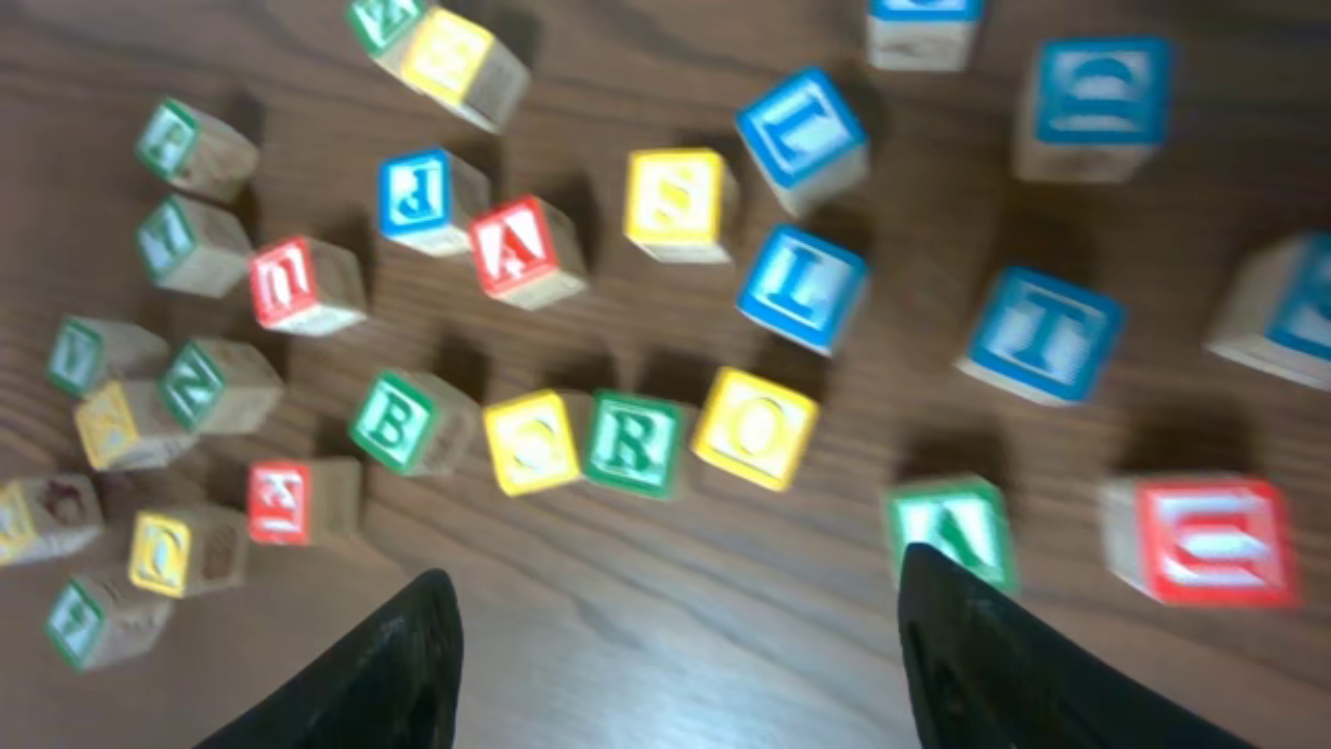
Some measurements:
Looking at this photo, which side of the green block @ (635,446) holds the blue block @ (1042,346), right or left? right
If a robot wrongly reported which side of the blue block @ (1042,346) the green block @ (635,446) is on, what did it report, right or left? right
